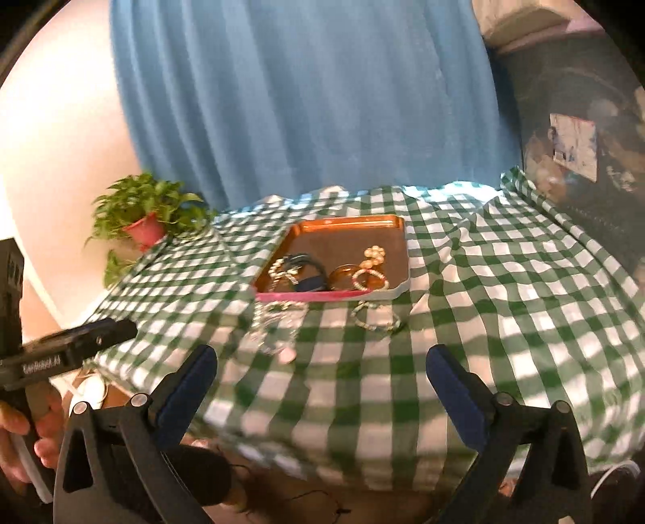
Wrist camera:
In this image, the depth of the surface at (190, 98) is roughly 58 cm.
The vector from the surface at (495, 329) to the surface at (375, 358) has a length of 15 cm.
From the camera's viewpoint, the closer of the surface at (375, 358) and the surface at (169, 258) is the surface at (375, 358).
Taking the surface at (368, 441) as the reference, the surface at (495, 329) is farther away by 5 cm.
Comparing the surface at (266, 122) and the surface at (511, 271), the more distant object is the surface at (266, 122).
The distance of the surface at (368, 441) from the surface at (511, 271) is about 31 cm.
